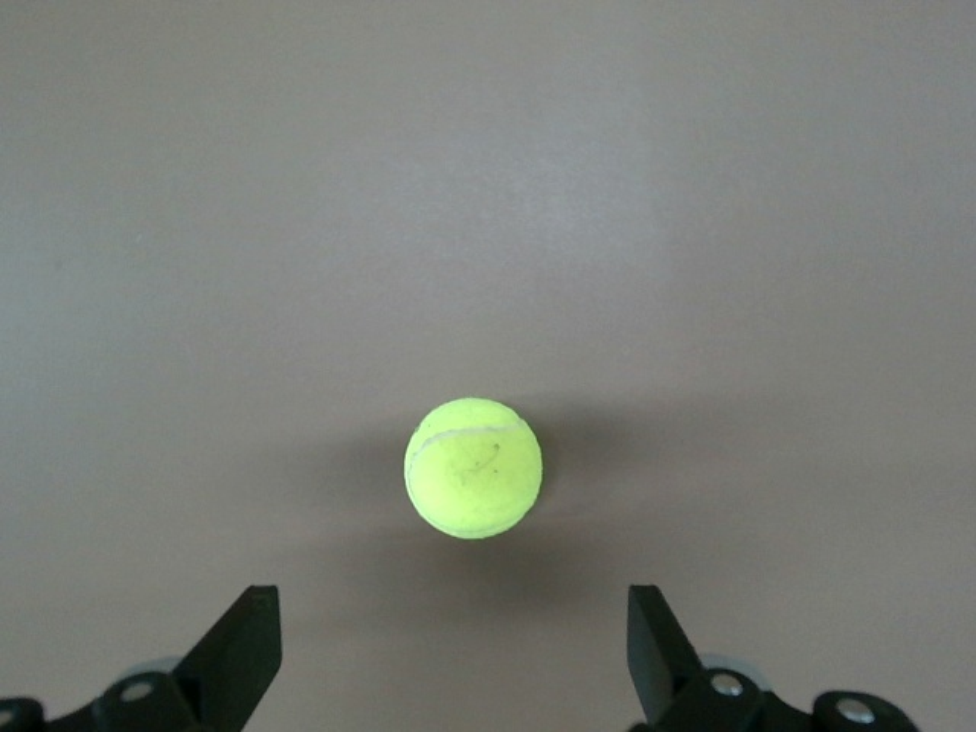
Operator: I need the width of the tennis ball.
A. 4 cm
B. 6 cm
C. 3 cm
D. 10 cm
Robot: B
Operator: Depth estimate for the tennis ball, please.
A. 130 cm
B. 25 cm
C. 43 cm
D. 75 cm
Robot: B
